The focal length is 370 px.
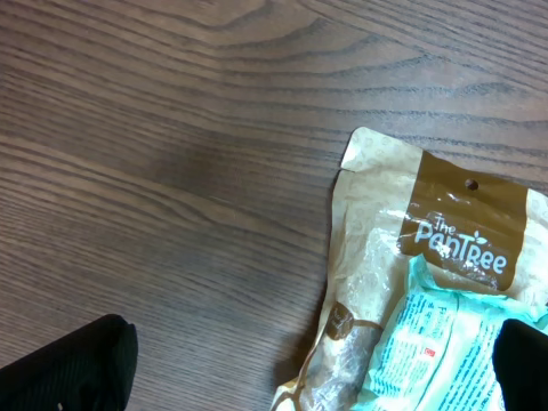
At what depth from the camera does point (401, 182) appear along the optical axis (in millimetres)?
208

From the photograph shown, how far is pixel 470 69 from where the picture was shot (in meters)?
0.205

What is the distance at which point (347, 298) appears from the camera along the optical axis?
0.210m

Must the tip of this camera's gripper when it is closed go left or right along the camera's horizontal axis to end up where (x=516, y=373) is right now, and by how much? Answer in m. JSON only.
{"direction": "right", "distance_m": 0.048}

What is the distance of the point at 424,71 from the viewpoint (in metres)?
0.209

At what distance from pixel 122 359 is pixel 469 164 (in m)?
0.207

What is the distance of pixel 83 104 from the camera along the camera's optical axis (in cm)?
23.5

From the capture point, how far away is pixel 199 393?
26.8 centimetres

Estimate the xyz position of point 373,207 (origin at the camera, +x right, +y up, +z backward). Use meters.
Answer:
(0.057, -0.001, -0.207)

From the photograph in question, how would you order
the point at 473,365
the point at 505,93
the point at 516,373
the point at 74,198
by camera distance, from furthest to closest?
1. the point at 74,198
2. the point at 505,93
3. the point at 473,365
4. the point at 516,373

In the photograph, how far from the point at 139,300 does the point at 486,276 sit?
8.61 inches

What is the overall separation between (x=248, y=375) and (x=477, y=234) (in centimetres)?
17.8

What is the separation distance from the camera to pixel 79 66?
0.231 m

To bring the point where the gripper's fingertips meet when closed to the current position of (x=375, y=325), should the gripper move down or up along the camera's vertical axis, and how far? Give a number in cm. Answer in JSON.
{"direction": "down", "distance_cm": 3.4}

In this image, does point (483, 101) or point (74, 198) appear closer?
point (483, 101)

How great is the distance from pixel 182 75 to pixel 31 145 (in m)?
0.106

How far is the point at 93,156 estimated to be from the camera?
241 millimetres

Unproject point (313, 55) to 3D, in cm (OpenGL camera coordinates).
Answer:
(2.3, 8.7, -21.4)

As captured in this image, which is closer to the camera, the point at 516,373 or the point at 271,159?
the point at 516,373

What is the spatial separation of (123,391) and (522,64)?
0.809 feet

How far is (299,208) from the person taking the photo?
0.233 meters

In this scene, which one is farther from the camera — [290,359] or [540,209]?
[290,359]

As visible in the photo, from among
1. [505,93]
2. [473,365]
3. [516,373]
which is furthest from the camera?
[505,93]

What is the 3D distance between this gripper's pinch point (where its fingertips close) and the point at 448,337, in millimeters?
123

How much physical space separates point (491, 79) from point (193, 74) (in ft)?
0.575

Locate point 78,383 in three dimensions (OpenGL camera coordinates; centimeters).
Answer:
(-4.1, -3.7, -8.1)

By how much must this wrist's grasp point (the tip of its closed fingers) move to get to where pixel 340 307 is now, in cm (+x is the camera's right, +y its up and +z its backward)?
(3.1, -2.5, -11.7)
